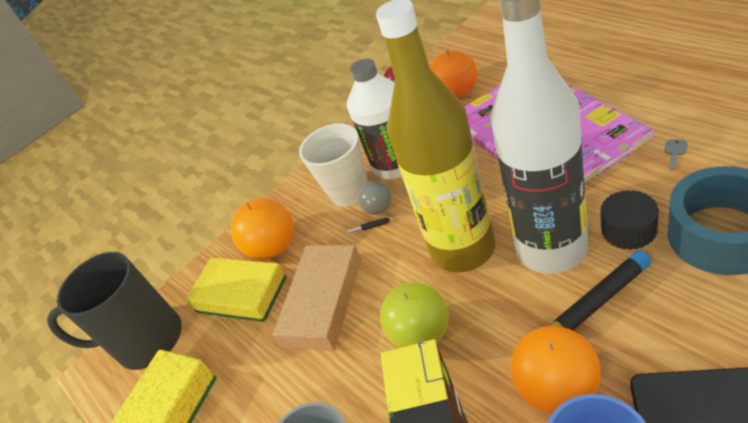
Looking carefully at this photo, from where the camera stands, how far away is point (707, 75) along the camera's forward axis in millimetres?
777

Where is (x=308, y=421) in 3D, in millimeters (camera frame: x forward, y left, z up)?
(515, 55, -177)

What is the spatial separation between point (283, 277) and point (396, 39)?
349 millimetres

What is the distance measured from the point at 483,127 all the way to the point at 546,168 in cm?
29.0

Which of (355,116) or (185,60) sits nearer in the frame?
(355,116)

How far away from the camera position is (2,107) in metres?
2.555

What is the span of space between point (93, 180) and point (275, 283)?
1.881 m

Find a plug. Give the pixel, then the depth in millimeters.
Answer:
[370, 225], 754 millimeters

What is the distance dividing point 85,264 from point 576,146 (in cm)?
53.9

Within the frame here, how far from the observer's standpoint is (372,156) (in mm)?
794

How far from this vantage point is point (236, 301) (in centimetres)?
70.2

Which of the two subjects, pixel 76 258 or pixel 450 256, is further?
pixel 76 258

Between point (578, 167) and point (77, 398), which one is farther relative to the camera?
point (77, 398)

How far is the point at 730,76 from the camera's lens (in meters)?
0.764

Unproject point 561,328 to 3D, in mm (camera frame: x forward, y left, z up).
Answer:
(529, -162, -101)

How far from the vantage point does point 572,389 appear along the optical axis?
0.495 meters

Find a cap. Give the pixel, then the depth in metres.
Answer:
(629, 219), 0.620 metres

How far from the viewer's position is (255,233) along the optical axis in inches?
28.56

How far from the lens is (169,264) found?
187.4 cm
